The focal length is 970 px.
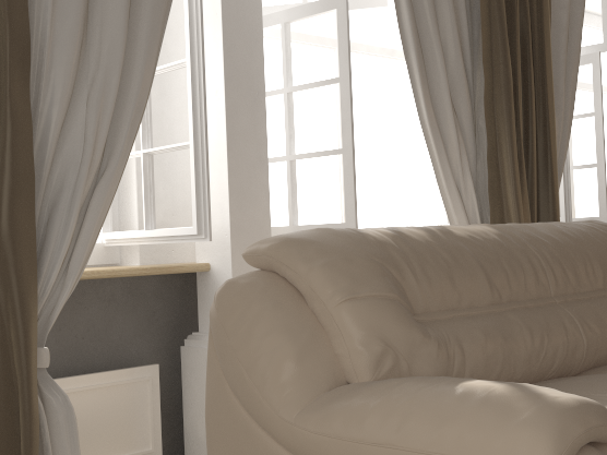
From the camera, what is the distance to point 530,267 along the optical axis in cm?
280

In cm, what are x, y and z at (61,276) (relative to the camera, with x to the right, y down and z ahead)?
(-65, 13, 262)

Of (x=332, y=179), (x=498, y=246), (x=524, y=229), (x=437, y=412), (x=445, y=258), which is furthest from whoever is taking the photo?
(x=332, y=179)

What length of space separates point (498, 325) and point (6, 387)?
126 centimetres

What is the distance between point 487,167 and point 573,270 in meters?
1.14

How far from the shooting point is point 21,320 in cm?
240

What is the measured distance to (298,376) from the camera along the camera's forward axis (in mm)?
2189

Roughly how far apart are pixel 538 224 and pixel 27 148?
5.48ft

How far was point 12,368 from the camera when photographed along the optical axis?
2417mm

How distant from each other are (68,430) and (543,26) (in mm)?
2714

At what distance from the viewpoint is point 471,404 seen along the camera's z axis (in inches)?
73.3

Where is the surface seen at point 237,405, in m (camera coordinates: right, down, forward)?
(-0.16, 0.42, 2.31)

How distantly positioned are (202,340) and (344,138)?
3.02 ft

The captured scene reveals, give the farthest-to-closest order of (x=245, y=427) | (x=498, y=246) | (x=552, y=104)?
(x=552, y=104) → (x=498, y=246) → (x=245, y=427)

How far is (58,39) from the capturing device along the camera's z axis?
2595 millimetres

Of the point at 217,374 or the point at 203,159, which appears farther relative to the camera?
the point at 203,159

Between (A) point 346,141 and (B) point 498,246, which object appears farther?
(A) point 346,141

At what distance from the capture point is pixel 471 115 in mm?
3906

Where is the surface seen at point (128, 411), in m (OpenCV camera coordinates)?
(-0.62, 0.65, 3.43)

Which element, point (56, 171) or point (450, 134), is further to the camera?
point (450, 134)

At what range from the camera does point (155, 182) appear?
3.69 meters

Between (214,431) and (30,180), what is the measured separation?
0.78 meters

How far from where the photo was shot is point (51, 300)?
103 inches
